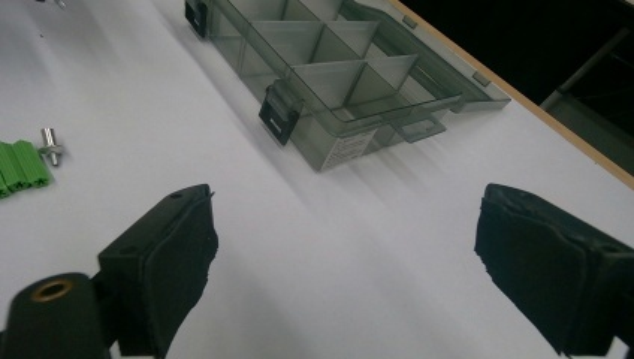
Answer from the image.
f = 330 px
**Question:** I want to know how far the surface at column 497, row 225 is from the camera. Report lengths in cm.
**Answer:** approx. 8.4 cm

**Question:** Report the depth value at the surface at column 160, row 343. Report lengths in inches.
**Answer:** approx. 2.5 in

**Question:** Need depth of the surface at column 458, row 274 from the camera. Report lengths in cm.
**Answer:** approx. 18.2 cm

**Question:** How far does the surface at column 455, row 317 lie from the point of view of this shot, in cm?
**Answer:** approx. 16.3 cm

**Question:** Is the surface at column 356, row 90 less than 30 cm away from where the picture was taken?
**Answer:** yes

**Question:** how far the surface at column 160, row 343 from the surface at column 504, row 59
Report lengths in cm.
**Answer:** approx. 213.0 cm

